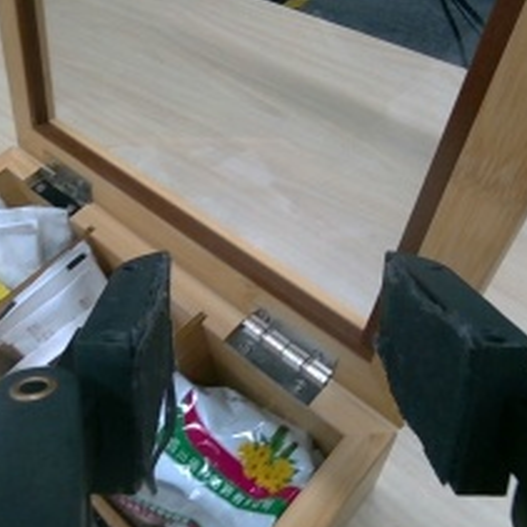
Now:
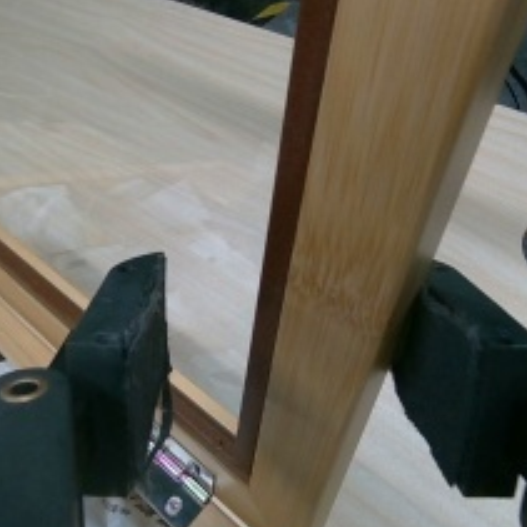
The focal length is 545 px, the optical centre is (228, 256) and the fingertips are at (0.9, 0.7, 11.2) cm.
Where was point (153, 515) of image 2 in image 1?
[279, 394]
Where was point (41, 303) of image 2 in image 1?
[175, 228]
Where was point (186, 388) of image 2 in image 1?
[313, 292]
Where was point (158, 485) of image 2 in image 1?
[281, 373]
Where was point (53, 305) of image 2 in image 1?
[186, 229]
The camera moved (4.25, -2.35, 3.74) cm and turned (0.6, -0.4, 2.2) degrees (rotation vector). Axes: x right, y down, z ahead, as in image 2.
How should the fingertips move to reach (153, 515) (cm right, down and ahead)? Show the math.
In image 1: (279, 394)
Lens distortion: small
Corrected for the turn = (279, 394) rotated by (-0.6, 0.4, -2.2) degrees = (288, 398)
Disparity in x = 288 - 153 = 135 px
Pixels from centre = 288 - 228 = 60 px
Depth = (focal length * move right - pixels from centre * move ahead) / disparity = (545 * 4.25 - 60 * 3.74) / 135 = (2316.25 - 224.4) / 135 = 2091.85 / 135 = 15.5 cm
Right of the camera = (x - centre x) * depth / focal length = (153 - 228) * 15.5 / 545 = -2.1 cm
Down from the camera = (y - centre y) * depth / focal length = (515 - 256) * 15.5 / 545 = 7.4 cm
Offset = (right, down, depth) - fingertips = (-2.1, 7.4, 15.5) - (0.9, 0.7, 11.2) = (-3.0, 6.7, 4.3) cm
Between the fingers? no
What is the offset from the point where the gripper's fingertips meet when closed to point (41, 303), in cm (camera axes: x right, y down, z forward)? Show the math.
In image 1: (175, 228)
Lens distortion: small
Corrected for the turn = (175, 228) rotated by (-0.6, 0.4, -2.2) degrees = (178, 236)
Disparity in x = 178 - 41 = 137 px
Pixels from centre = 178 - 228 = -50 px
Depth = (focal length * move right - pixels from centre * move ahead) / disparity = (545 * 4.25 - (-50) * 3.74) / 137 = (2316.25 - (-187)) / 137 = 2503.25 / 137 = 18.3 cm
Right of the camera = (x - centre x) * depth / focal length = (41 - 228) * 18.3 / 545 = -6.3 cm
Down from the camera = (y - centre y) * depth / focal length = (303 - 256) * 18.3 / 545 = 1.6 cm
Offset = (right, down, depth) - fingertips = (-6.3, 1.6, 18.3) - (0.9, 0.7, 11.2) = (-7.2, 0.9, 7.1) cm
Between the fingers? no
